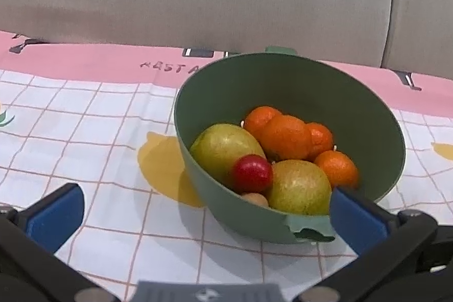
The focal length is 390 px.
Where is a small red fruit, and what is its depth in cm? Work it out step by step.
Position in the image: (252, 173)
Edges: (230, 174), (272, 173)
Span in pixels = √((272 − 230)² + (174 − 173)²) = 42 px
True span ≈ 3.1 cm
Depth = focal length × true span / span in pixels = 390 × 3.1 / 42 = 28.8 cm
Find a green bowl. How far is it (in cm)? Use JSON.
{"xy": [311, 90], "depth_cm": 38.5}
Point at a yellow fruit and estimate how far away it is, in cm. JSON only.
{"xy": [450, 153], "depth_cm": 38.8}
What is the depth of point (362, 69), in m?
0.534
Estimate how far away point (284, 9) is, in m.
0.546
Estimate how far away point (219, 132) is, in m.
0.316
